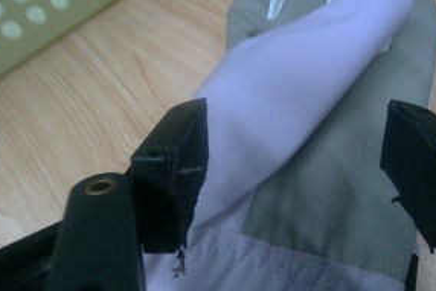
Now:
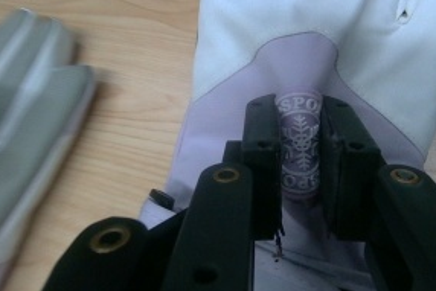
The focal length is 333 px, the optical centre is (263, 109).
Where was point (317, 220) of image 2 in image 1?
moved
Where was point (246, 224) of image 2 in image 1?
on the gripper
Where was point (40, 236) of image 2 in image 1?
out of view
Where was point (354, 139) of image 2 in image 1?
on the gripper
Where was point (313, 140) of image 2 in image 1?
moved
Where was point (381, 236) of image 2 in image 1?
on the gripper
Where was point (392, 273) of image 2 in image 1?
on the gripper
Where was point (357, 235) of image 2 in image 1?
on the gripper
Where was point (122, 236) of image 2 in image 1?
on the gripper
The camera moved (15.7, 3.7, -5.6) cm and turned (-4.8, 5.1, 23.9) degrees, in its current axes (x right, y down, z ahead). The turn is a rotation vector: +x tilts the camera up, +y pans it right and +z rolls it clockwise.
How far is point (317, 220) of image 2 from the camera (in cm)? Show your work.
In image 1: it moved, so can't triangulate
Estimated depth ~ 8.8 cm
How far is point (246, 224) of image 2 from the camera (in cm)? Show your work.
In image 1: it moves with the camera, so can't triangulate
Estimated depth ~ 5.7 cm
